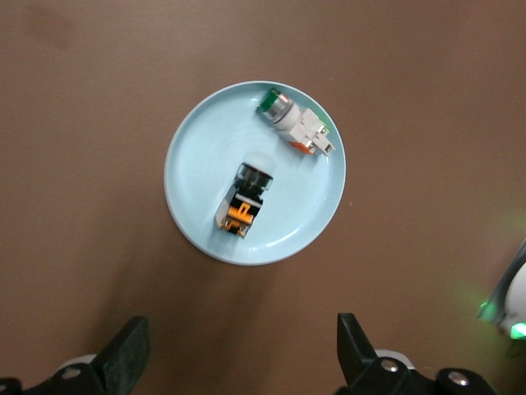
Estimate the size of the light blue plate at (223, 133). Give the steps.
Physical size ≈ 18.6 cm
Opposite edges: (255, 81), (255, 264)
Size in pixels = 264 - 81 = 183 px
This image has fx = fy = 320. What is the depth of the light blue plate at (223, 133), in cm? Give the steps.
Distance from the camera = focal length · physical size / size in pixels = 320 · 18.6 / 183 = 32.5 cm
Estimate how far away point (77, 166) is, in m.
0.285
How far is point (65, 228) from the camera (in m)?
0.296
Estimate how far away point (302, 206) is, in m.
0.354
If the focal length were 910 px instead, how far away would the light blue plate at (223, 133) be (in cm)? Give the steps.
Distance from the camera = focal length · physical size / size in pixels = 910 · 18.6 / 183 = 92.5 cm
